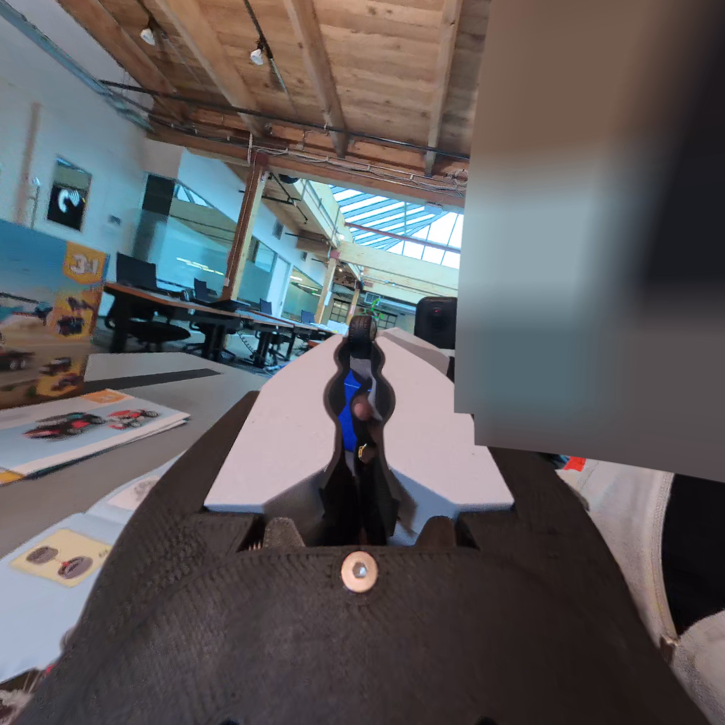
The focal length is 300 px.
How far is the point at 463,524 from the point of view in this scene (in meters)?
0.061

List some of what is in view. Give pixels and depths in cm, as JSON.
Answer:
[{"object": "desk", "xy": [164, 386], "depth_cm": 53.6}, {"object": "small black wheel", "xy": [363, 329], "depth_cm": 13.3}, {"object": "instruction booklet", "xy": [90, 425], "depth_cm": 33.6}]

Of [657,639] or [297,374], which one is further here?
[657,639]

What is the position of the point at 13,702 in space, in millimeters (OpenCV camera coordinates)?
(-138, 134, 120)

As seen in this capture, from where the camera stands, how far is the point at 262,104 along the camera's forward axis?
3.949m

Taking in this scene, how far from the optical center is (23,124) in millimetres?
3348

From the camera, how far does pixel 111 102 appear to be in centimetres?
397.5

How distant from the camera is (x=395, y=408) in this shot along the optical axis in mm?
87

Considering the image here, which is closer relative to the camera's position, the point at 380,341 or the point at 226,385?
the point at 380,341

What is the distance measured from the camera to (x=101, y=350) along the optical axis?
309.7 centimetres

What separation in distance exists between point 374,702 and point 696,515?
214 millimetres

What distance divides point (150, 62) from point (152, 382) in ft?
17.469

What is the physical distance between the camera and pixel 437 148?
3821 millimetres

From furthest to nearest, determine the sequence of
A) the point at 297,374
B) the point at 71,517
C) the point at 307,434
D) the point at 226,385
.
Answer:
1. the point at 226,385
2. the point at 71,517
3. the point at 297,374
4. the point at 307,434

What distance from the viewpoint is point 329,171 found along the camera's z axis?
4295 mm

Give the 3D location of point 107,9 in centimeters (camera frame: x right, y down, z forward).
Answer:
(-266.0, -368.4, 317.2)

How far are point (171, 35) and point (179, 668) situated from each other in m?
5.189

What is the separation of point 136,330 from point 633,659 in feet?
10.622
